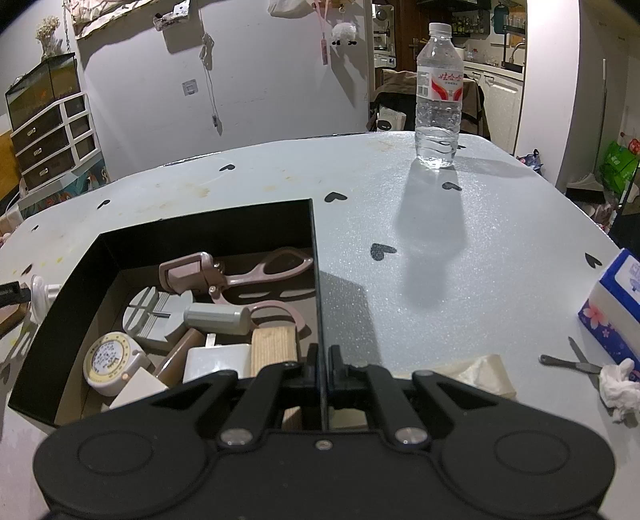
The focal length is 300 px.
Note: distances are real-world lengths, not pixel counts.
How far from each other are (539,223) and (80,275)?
1.557ft

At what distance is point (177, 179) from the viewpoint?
45.1 cm

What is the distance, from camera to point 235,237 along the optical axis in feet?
0.737

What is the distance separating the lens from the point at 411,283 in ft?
0.773

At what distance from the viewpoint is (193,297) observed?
0.213m

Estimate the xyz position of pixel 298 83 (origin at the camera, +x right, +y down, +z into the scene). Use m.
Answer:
(-0.101, -0.700, 0.905)

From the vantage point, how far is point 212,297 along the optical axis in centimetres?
21.4

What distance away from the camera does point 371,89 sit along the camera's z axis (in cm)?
94.8

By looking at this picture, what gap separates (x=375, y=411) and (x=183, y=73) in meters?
1.196

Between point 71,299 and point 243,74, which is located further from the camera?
point 243,74

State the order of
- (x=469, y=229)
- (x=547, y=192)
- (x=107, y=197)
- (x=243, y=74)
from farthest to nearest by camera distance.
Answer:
(x=243, y=74), (x=107, y=197), (x=547, y=192), (x=469, y=229)

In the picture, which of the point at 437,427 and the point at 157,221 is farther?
the point at 157,221

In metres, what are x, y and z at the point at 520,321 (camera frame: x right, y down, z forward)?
(0.152, 0.034, 0.197)

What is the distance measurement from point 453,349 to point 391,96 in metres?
1.013

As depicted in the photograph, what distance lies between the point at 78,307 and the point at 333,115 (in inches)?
42.06

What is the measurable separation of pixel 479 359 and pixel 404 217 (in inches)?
7.16

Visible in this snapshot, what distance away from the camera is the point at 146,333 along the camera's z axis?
189 mm

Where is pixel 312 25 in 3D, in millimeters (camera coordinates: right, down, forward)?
(-48, -870, 752)

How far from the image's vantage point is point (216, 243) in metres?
0.226

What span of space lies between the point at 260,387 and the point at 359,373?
33 millimetres

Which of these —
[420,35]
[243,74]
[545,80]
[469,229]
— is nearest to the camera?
[469,229]

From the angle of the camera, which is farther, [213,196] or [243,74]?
[243,74]

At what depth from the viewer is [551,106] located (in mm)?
1036
